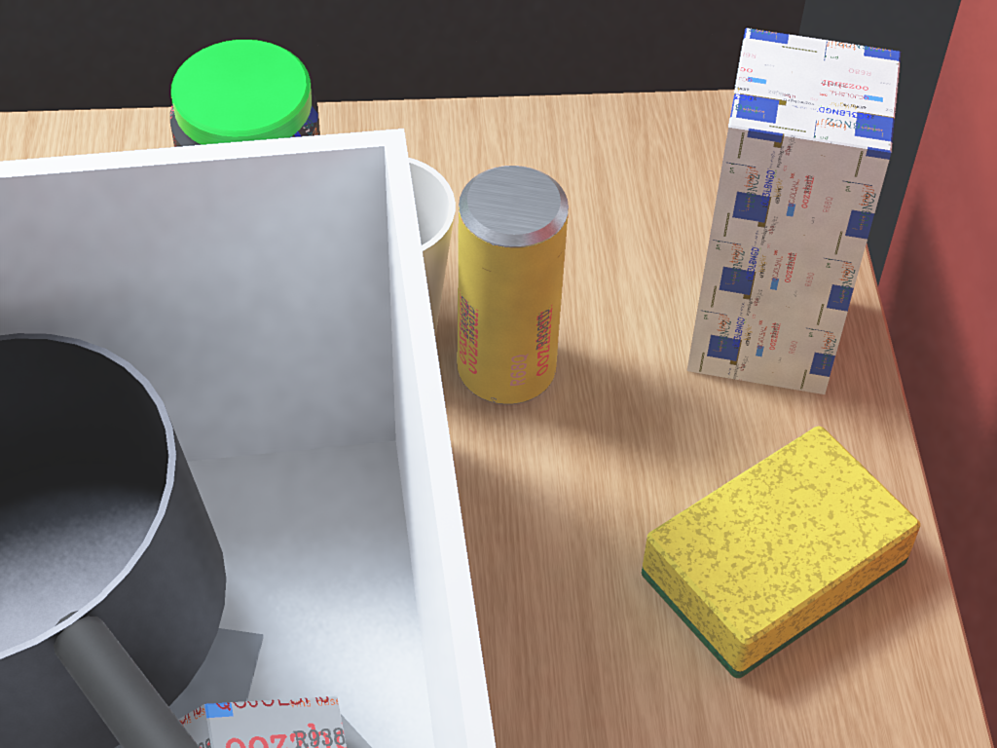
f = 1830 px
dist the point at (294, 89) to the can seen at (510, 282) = 14.4 cm
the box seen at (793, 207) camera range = 87.2 cm
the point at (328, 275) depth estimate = 84.0 cm
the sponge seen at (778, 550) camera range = 87.6 cm
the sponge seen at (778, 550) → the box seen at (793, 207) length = 16.4 cm
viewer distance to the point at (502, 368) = 94.1 cm
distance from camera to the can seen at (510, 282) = 88.6 cm
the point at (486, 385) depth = 95.6 cm
